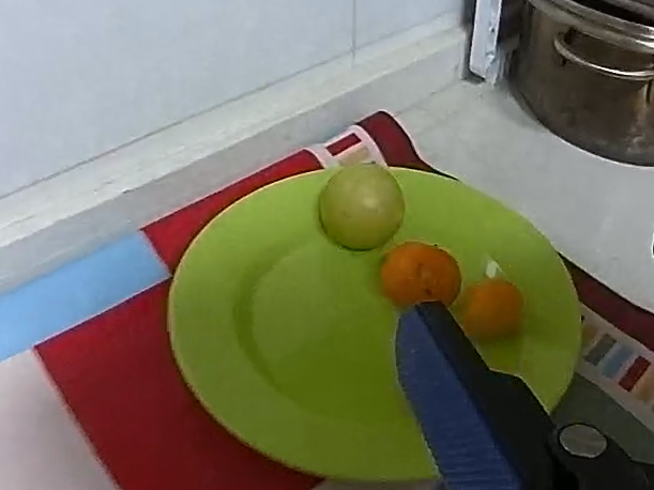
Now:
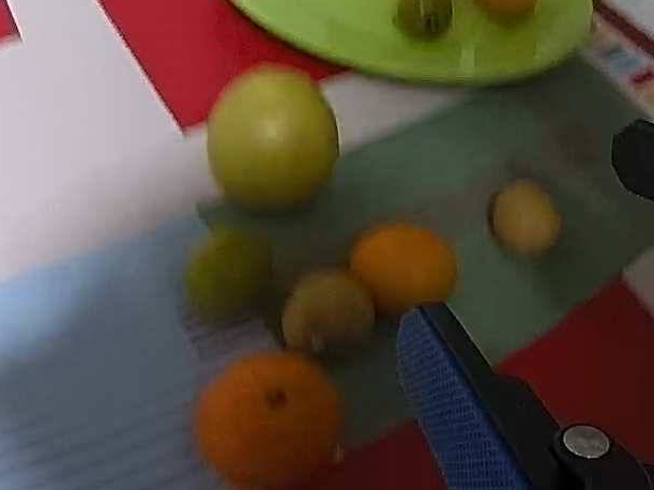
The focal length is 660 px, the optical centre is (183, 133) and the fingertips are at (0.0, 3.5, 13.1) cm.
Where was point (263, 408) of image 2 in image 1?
out of view
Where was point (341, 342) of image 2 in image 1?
out of view
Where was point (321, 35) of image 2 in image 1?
[298, 430]
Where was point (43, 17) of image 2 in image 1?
[6, 419]
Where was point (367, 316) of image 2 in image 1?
out of view
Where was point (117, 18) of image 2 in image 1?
[83, 418]
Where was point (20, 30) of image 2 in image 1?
out of view
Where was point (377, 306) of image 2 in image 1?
out of view
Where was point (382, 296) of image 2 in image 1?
out of view
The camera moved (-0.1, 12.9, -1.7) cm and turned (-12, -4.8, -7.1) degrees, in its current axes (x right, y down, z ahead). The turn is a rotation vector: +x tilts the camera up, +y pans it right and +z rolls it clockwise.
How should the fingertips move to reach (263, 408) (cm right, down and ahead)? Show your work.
In image 1: out of view, so can't triangulate
Estimated depth ≈ 15.8 cm
Right of the camera ≈ 2.0 cm
Down from the camera ≈ 7.0 cm
Offset = (right, down, depth) − fingertips = (2.0, 7.0, 15.8) − (0.0, 3.5, 13.1) = (2.0, 3.5, 2.7) cm
Between the fingers? no
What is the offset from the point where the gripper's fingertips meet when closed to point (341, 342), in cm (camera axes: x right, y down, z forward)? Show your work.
In image 1: out of view, so can't triangulate
Estimated depth ≈ 18.8 cm
Right of the camera ≈ 4.8 cm
Down from the camera ≈ 6.3 cm
Offset = (right, down, depth) − fingertips = (4.8, 6.3, 18.8) − (0.0, 3.5, 13.1) = (4.8, 2.8, 5.7) cm
Between the fingers? no
